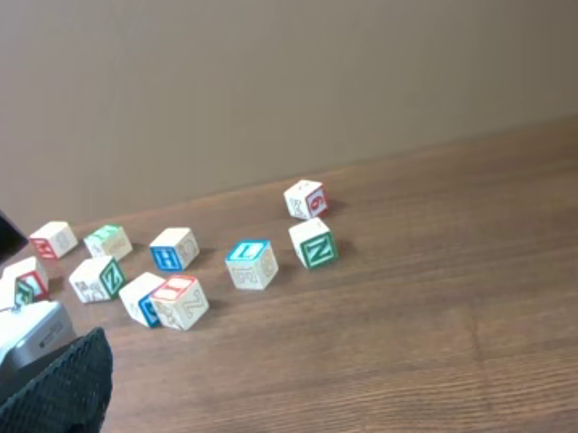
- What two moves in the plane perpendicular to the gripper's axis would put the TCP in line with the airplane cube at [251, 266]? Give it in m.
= 0.095 left and 0.182 down
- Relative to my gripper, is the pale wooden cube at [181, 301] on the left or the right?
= left
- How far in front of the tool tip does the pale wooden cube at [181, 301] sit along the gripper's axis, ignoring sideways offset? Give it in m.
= 0.259
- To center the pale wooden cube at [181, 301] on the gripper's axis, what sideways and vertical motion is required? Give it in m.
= 0.146 left and 0.194 down
